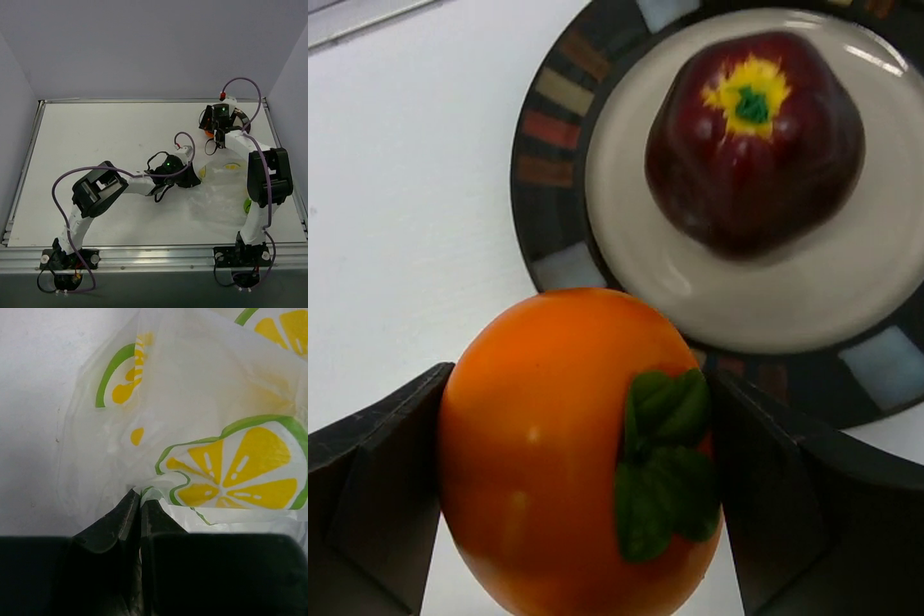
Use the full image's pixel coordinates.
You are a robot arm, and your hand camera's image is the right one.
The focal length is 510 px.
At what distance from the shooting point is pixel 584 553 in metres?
0.10

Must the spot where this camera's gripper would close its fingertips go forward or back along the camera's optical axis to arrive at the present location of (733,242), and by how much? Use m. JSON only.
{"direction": "forward", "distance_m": 0.029}

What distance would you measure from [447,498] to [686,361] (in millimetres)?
64

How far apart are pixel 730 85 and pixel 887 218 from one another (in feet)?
0.37

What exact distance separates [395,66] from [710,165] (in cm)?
20.6

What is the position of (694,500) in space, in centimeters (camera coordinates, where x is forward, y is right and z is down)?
(11.3, 1.7, 4.2)

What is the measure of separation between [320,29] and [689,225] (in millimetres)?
256

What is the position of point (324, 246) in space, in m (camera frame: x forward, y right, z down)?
(0.257, -0.155, -0.032)

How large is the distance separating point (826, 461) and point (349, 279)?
0.810 feet

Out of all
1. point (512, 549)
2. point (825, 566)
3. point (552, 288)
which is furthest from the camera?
point (552, 288)

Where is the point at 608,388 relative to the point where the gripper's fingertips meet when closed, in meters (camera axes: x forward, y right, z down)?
(-0.041, 0.009, -0.003)

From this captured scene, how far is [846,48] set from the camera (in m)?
0.23

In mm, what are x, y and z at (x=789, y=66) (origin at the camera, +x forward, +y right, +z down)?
(150, 51, -71)

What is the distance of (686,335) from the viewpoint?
8.77 inches

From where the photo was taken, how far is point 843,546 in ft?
0.23

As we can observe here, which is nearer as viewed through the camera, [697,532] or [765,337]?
[697,532]

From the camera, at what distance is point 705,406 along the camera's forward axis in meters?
0.12

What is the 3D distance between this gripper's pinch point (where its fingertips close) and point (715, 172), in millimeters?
74

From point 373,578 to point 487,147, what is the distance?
216 millimetres

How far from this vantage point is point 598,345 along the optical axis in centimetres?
11.3

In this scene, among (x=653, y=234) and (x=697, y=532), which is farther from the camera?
(x=653, y=234)

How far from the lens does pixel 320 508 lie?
2.69 inches

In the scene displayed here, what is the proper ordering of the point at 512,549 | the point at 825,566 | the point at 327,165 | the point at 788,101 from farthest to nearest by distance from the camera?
the point at 327,165
the point at 788,101
the point at 512,549
the point at 825,566

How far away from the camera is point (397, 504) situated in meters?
0.10

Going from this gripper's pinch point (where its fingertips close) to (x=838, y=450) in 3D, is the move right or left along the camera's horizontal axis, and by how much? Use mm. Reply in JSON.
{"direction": "right", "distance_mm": 47}

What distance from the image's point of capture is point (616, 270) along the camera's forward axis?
22.9 centimetres

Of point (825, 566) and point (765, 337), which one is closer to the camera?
point (825, 566)
